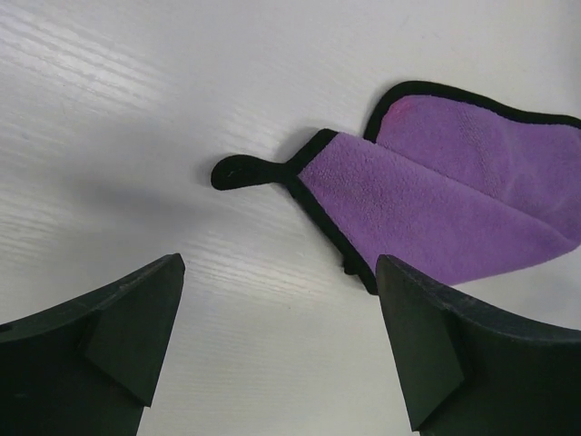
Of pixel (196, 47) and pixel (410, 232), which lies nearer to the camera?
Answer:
Pixel (196, 47)
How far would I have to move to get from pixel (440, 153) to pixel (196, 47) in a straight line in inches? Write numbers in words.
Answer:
Seven inches
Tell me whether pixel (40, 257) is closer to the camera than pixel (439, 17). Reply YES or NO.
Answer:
YES
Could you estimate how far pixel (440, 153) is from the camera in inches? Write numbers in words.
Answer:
Ten inches
